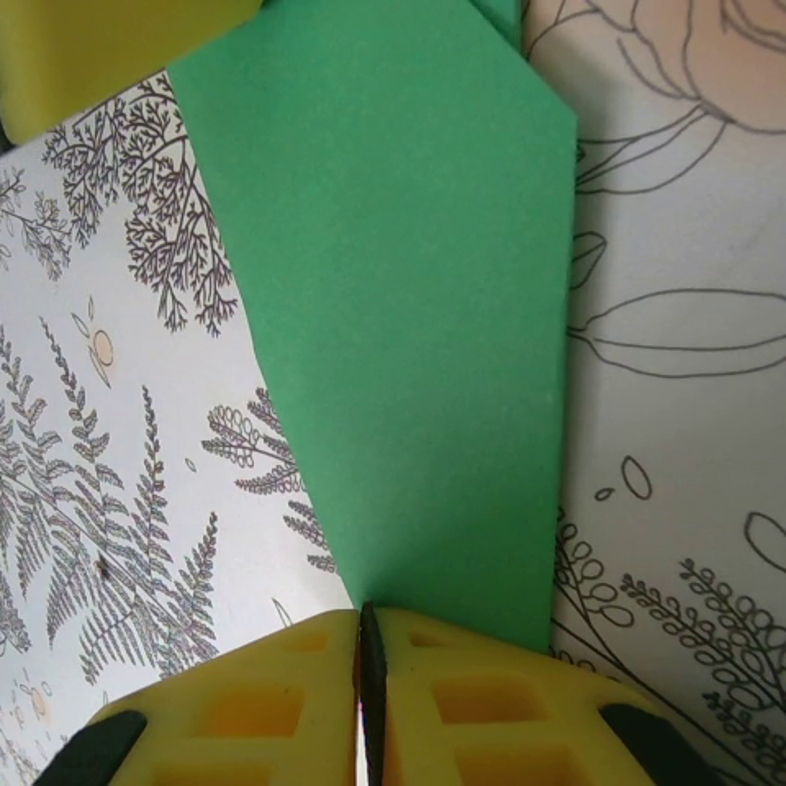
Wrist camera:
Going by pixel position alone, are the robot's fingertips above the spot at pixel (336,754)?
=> Yes.
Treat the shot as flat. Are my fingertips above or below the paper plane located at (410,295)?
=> In the shot, the fingertips are below the paper plane located at (410,295).
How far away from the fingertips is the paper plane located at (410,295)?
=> My estimate: 50 mm.
